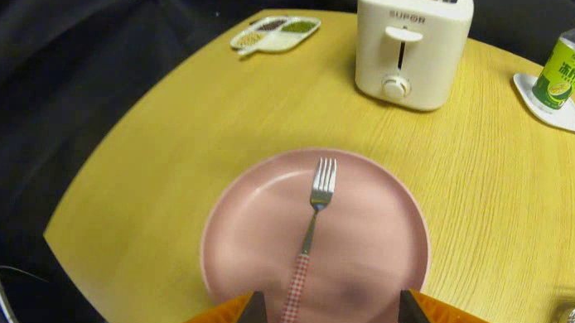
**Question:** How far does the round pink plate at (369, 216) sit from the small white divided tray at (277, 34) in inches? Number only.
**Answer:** 18.3

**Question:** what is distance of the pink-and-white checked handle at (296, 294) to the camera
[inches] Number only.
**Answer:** 8.2

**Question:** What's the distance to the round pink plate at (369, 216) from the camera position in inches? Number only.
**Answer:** 9.4

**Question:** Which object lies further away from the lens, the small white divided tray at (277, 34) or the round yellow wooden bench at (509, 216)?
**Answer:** small white divided tray

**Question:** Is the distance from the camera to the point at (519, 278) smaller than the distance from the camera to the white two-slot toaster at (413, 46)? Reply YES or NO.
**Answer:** YES.

